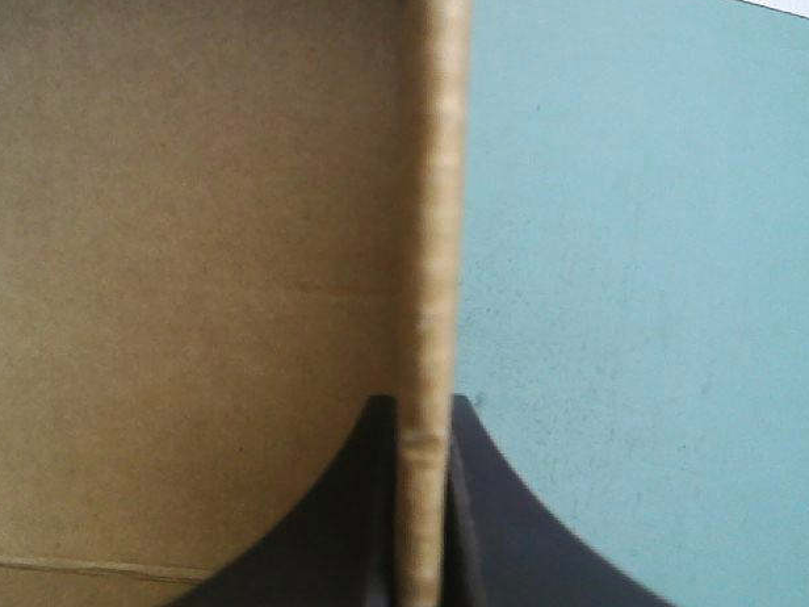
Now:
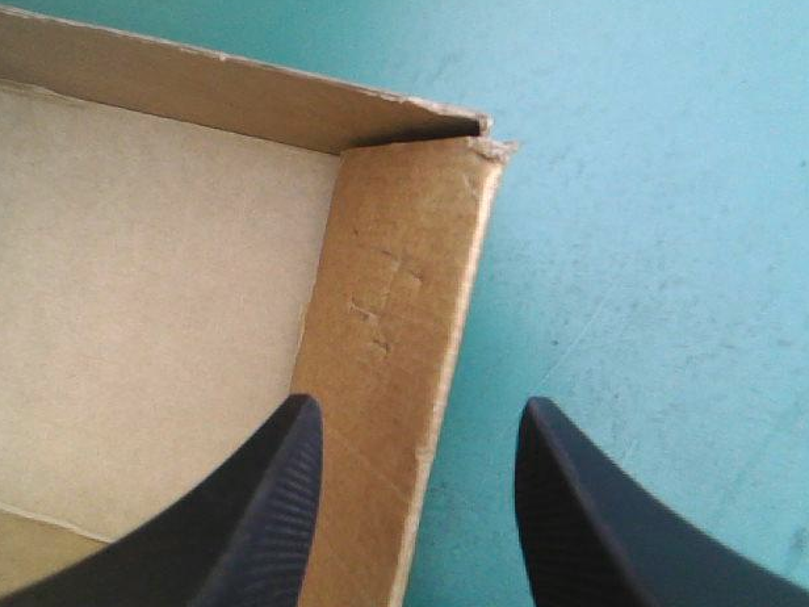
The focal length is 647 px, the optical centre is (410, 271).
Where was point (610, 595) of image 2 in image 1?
on the gripper
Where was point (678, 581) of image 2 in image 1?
on the gripper
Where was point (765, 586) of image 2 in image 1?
on the gripper
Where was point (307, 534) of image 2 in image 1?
on the gripper
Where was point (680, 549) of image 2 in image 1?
on the gripper
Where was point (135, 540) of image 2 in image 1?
on the gripper
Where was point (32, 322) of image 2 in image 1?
out of view
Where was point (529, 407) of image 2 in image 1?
on the gripper
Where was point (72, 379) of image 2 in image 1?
out of view
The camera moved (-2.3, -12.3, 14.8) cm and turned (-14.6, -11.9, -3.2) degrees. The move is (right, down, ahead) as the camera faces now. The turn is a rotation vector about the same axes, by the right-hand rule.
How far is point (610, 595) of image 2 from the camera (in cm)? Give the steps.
Match in image 1: it moves with the camera, so can't triangulate
Depth ≈ 7.1 cm
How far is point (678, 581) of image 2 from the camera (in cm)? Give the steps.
Match in image 1: it moves with the camera, so can't triangulate
Depth ≈ 6.7 cm
